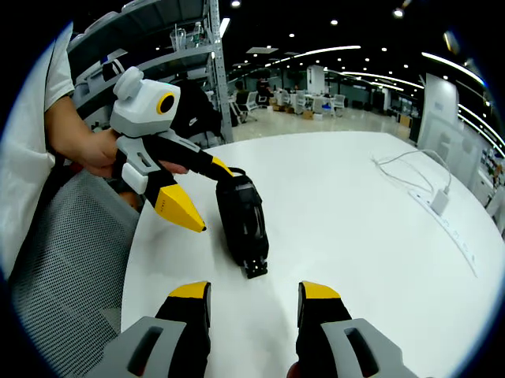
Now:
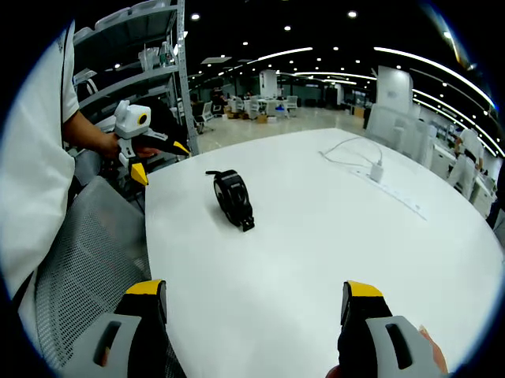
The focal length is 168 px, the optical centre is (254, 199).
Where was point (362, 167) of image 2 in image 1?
[422, 190]
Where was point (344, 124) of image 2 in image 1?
[390, 130]
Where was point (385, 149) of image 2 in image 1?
[439, 168]
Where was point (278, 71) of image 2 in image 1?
[326, 68]
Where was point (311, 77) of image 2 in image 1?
[359, 78]
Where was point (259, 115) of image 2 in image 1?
[305, 110]
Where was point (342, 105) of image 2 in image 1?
[389, 111]
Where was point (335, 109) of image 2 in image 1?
[382, 114]
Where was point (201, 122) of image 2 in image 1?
[245, 111]
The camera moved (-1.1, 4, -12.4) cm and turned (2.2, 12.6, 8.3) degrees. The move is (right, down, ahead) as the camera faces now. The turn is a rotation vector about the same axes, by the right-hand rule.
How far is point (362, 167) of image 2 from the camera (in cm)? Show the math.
Match in image 1: (422, 190)
Lens distortion: too large to triangulate
Depth ~ 49.0 cm
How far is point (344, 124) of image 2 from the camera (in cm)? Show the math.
Match in image 1: (390, 130)
Lens distortion: too large to triangulate
Depth ~ 360.0 cm
